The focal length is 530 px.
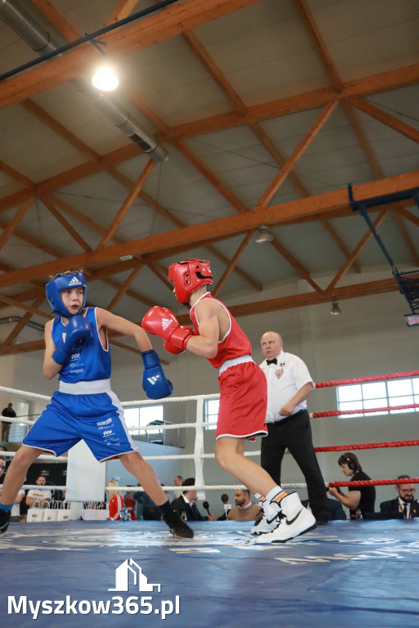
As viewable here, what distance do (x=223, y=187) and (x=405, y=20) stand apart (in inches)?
146

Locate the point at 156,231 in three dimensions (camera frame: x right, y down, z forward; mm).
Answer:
(-1026, -1598, 10375)

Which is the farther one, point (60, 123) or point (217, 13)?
point (60, 123)

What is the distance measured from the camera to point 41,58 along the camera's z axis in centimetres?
396

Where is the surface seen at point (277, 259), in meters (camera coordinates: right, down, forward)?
(1.57, -1.25, 12.28)

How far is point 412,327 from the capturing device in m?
11.8

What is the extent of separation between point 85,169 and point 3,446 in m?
6.98

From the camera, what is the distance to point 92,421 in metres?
2.29

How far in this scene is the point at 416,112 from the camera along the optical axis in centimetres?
718

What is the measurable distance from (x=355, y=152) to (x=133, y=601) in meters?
8.19

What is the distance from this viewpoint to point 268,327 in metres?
13.4

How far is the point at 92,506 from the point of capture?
623 centimetres

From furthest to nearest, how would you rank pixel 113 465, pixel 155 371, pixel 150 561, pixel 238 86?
pixel 113 465 → pixel 238 86 → pixel 155 371 → pixel 150 561

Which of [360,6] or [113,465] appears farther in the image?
[113,465]

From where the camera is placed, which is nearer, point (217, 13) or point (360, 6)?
point (217, 13)

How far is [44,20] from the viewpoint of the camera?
5473 millimetres

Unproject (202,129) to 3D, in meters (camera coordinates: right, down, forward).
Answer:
(-0.10, -2.56, 7.42)

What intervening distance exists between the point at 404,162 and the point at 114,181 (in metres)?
4.64

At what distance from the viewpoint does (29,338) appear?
1421 centimetres

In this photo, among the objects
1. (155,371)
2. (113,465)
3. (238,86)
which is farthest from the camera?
(113,465)

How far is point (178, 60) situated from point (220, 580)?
20.2 feet

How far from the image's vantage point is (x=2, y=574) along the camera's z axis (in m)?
1.22

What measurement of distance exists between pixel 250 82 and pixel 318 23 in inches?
46.5
